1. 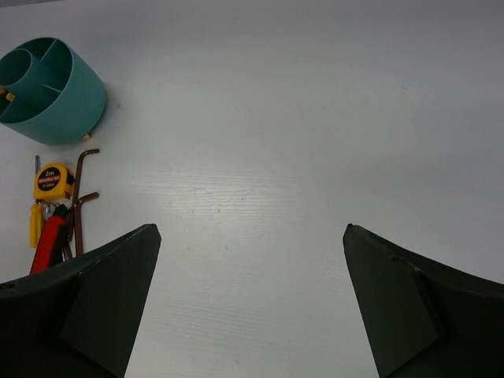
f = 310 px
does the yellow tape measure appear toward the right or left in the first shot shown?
Left.
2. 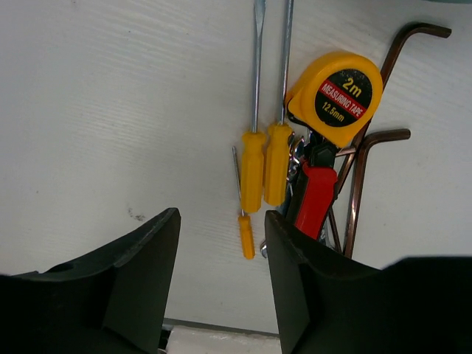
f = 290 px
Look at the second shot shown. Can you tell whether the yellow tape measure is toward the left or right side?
Right.
